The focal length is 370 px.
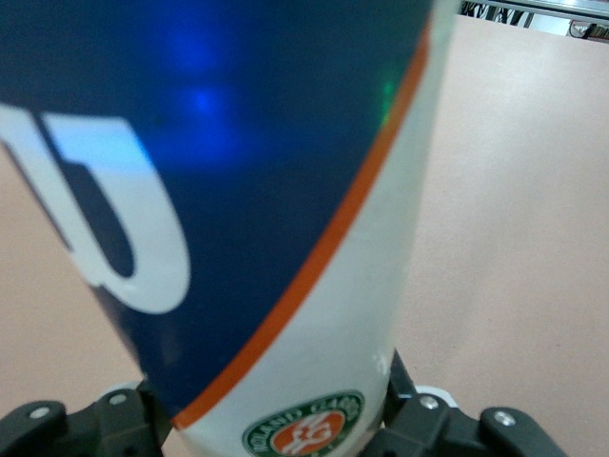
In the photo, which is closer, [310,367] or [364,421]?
[310,367]

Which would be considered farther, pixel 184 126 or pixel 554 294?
pixel 554 294

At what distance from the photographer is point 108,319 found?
0.238 metres

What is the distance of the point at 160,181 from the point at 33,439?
0.078 meters

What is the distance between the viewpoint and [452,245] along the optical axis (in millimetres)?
307

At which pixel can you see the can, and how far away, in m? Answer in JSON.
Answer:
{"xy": [238, 190], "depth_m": 0.068}

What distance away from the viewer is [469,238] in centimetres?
31.4

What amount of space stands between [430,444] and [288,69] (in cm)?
8.9

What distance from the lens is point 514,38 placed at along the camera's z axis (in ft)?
2.687

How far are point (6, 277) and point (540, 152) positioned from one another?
53.4 centimetres

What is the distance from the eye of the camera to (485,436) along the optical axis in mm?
100

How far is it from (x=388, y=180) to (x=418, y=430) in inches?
2.55

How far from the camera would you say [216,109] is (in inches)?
2.45

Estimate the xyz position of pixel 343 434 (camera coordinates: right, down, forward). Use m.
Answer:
(0.010, 0.059, 0.107)

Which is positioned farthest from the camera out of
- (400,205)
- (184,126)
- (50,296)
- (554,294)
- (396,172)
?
(554,294)

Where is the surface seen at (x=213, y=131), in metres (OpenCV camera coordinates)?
(-0.016, -0.017, 0.064)

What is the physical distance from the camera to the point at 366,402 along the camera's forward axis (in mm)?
108

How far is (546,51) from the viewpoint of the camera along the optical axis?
0.750 m
